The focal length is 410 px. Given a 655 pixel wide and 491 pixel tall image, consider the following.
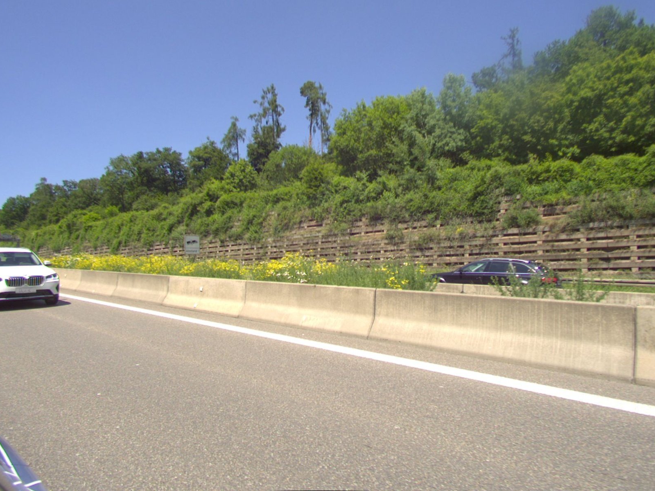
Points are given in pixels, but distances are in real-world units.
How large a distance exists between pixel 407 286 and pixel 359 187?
1203 inches

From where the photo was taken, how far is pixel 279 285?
838 cm

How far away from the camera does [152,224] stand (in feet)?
205

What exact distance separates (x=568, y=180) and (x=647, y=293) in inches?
933

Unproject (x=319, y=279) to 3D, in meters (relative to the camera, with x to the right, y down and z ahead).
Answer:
(-0.17, 0.68, 8.49)

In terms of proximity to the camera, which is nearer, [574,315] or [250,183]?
[574,315]

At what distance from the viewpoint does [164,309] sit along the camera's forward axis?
10633mm

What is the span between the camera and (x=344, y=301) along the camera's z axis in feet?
23.6

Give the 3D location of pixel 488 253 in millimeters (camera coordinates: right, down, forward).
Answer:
(11149, 496, 28380)

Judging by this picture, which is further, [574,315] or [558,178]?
[558,178]

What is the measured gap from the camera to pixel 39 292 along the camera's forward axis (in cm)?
1248

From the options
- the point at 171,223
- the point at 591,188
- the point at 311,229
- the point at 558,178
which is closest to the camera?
the point at 591,188

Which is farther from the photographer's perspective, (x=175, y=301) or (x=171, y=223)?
(x=171, y=223)

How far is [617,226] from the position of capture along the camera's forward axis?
24.0m

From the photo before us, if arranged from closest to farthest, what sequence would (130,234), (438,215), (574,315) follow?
1. (574,315)
2. (438,215)
3. (130,234)

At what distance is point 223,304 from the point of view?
9474mm

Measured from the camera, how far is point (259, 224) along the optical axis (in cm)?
4568

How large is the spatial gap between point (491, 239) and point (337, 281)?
75.3 ft

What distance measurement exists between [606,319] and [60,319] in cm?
1035

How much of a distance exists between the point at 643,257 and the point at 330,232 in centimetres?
2322

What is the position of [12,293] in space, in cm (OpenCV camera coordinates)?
(-922, 135, 1189)

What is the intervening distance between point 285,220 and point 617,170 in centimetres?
2850

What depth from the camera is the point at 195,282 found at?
1047 cm
